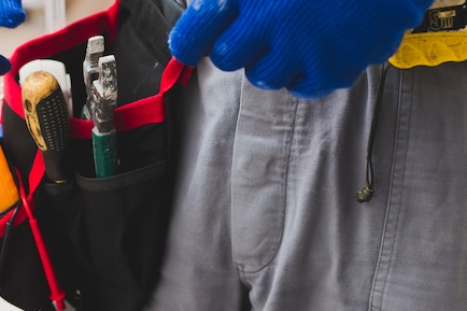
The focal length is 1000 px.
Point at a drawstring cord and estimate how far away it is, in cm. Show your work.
Pixel: (372, 131)
Endpoints: (363, 202), (386, 61)
Apparent size = sqrt((386 - 363)**2 + (202 - 61)**2) = 143 px
True size ~ 11.2 cm
Depth = focal length * true size / apparent size = 1000 * 11.2 / 143 = 78.3 cm
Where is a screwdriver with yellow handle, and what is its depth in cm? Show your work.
Pixel: (47, 122)
Endpoints: (37, 71), (59, 182)
Apparent size = sqrt((59 - 37)**2 + (182 - 71)**2) = 113 px
True size ~ 9.6 cm
Depth = focal length * true size / apparent size = 1000 * 9.6 / 113 = 85.0 cm
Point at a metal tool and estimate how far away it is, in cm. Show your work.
Pixel: (104, 118)
Endpoints: (102, 177), (107, 55)
Apparent size = sqrt((107 - 102)**2 + (177 - 55)**2) = 122 px
True size ~ 10.4 cm
Depth = focal length * true size / apparent size = 1000 * 10.4 / 122 = 85.2 cm
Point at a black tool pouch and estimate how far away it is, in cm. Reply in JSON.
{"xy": [88, 206], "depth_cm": 91.0}
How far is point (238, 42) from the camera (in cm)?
70.5
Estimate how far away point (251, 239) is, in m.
0.85
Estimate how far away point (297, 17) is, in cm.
68.6
